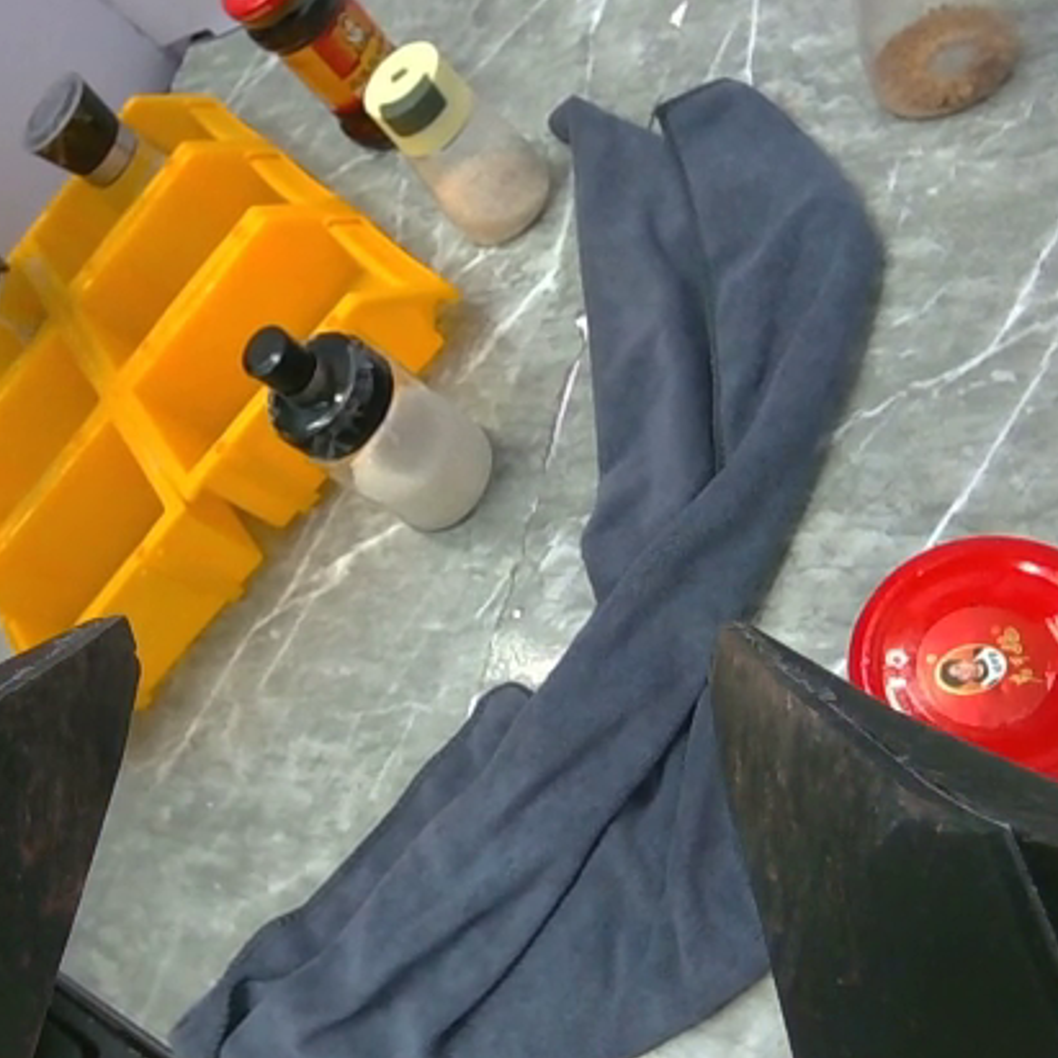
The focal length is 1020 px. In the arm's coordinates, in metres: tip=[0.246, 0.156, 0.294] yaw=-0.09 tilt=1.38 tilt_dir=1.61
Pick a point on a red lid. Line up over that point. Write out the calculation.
Red lid: pixel (997, 657)
Where the gripper would land: (894, 869)
Offset right in the picture ≈ 0.062 m
Offset up in the picture ≈ 0.030 m
Picture right, in the arm's axes = (cos(yaw), sin(yaw)) = (cos(-0.09), sin(-0.09)) = (0.996, -0.090)
Picture up, in the arm's axes = (-sin(yaw), cos(yaw)) = (0.090, 0.996)
Move = offset right × picture right + offset up × picture up = 0.062 × (0.996, -0.090) + 0.030 × (0.090, 0.996) = (0.064, 0.024) m
Target = tip + move = (0.246, 0.156) + (0.064, 0.024) = (0.310, 0.180) m
Distance to move = √(0.064² + 0.024²) = 0.068 m
Lined up already (within 0.02 m)? 0.068 ≥ 0.02, so no
